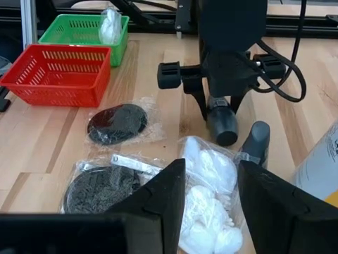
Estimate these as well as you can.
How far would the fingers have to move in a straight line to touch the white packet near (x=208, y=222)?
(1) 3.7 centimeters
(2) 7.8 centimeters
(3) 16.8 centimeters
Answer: (3)
